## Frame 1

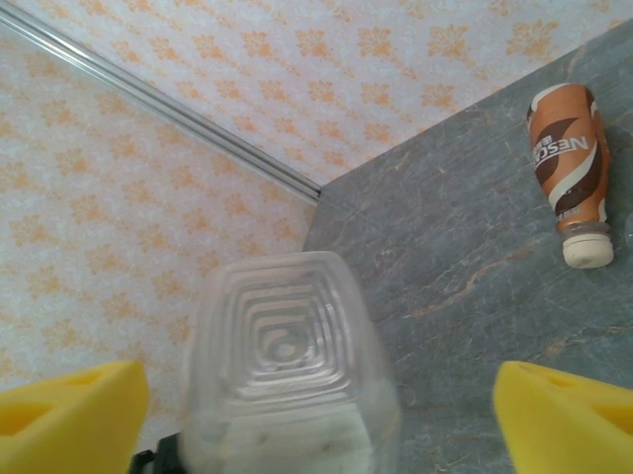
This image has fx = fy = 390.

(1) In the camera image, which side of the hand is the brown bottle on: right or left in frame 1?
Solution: Right.
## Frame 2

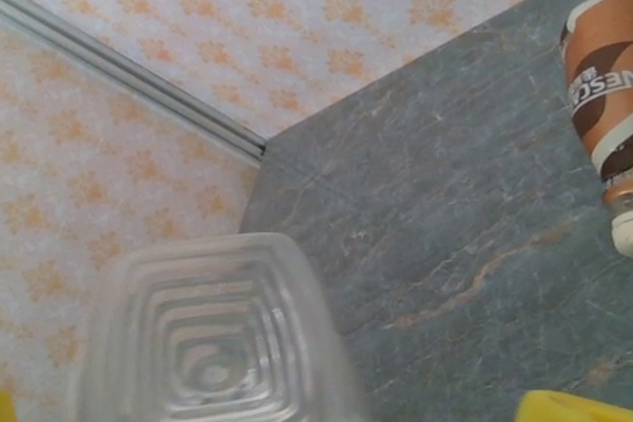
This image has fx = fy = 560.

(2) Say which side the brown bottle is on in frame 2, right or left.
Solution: Right.
